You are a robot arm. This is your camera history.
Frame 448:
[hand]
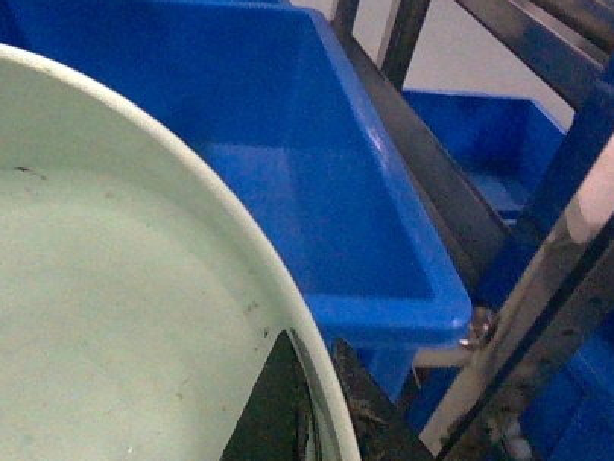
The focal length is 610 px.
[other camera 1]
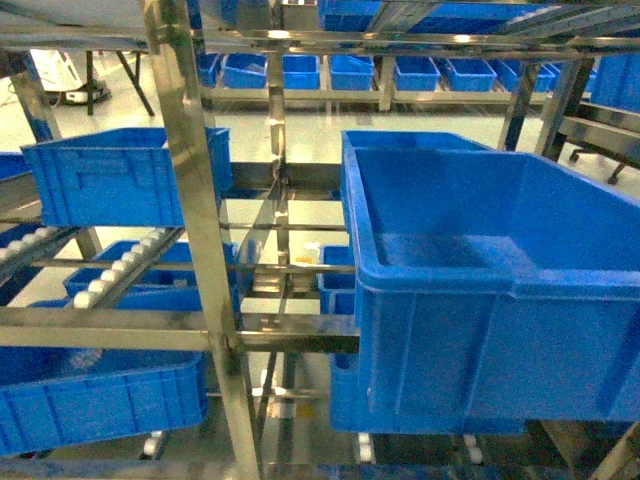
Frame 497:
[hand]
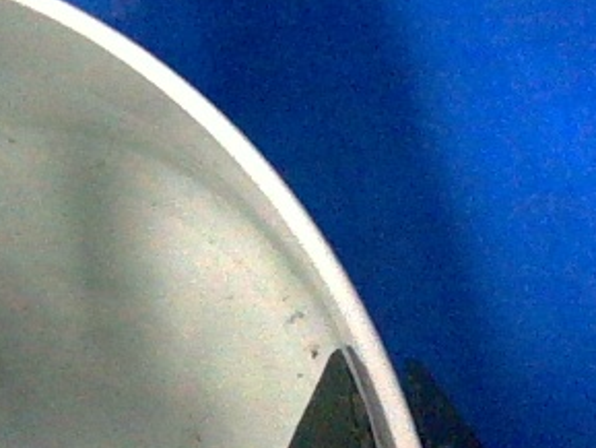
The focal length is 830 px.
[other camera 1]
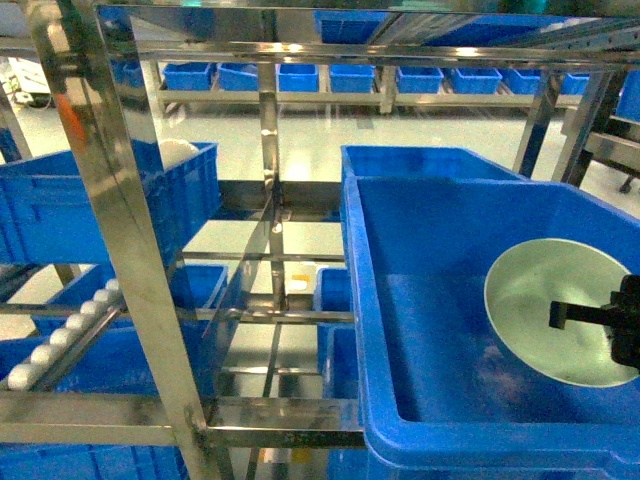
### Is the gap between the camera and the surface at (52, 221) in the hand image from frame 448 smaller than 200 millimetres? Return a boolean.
true

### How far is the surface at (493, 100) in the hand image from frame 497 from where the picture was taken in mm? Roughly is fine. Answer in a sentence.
The range from the camera to the surface at (493, 100) in the hand image from frame 497 is 296 millimetres.

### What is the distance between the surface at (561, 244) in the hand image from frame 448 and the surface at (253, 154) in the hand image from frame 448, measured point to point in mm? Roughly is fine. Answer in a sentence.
The straight-line distance between the surface at (561, 244) in the hand image from frame 448 and the surface at (253, 154) in the hand image from frame 448 is 380 millimetres.

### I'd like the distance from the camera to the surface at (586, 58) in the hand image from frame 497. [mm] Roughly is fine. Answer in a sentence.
Along the camera's viewing axis, the surface at (586, 58) in the hand image from frame 497 is 297 millimetres out.

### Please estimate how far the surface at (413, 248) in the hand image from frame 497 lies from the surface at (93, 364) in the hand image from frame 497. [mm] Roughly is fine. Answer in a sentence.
The direct distance between the surface at (413, 248) in the hand image from frame 497 and the surface at (93, 364) in the hand image from frame 497 works out to 171 millimetres.

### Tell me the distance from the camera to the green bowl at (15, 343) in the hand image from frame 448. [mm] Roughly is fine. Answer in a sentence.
The estimated depth of the green bowl at (15, 343) in the hand image from frame 448 from the camera is 112 millimetres.

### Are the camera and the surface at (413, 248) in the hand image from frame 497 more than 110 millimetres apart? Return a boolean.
true

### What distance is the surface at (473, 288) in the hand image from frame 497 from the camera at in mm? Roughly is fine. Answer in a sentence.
Seen from the camera, the surface at (473, 288) in the hand image from frame 497 lies at a depth of 263 millimetres.

